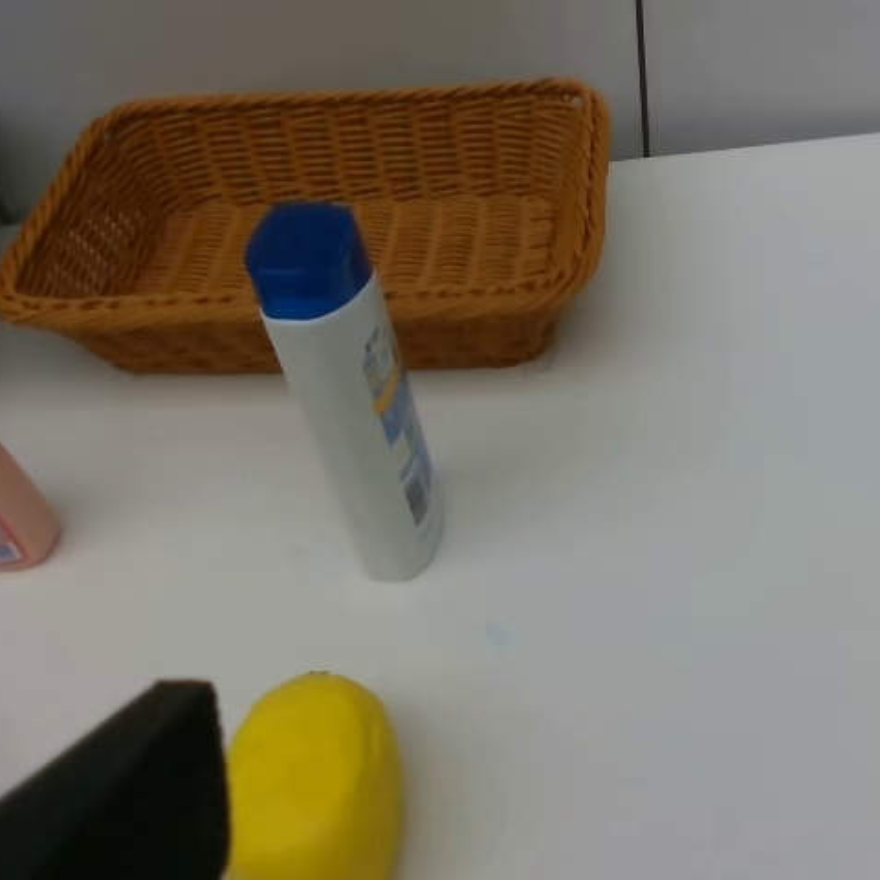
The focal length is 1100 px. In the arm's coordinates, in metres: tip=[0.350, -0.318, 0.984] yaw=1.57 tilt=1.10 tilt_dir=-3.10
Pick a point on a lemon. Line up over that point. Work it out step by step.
Lemon: at (314, 776)
Spot straight below the gripper: below the picture
Offset right in the picture ≈ -0.105 m
Offset up in the picture ≈ 0.097 m
Picture right, in the arm's axes = (cos(yaw), sin(yaw)) = (cos(1.57), sin(1.57)) = (0.001, 1.000)
Picture up, in the arm's axes = (-sin(yaw), cos(yaw)) = (-1.000, 0.001)
Move = offset right * picture right + offset up * picture up = -0.105 * (0.001, 1.000) + 0.097 * (-1.000, 0.001) = (-0.097, -0.105) m
Target = tip + move = (0.350, -0.318) + (-0.097, -0.105) = (0.253, -0.423) m
Length of the move = sqrt((-0.097)^2 + (-0.105)^2) = 0.143 m
Lined up before the move (within 0.02 m)? 0.143 >= 0.02, so no
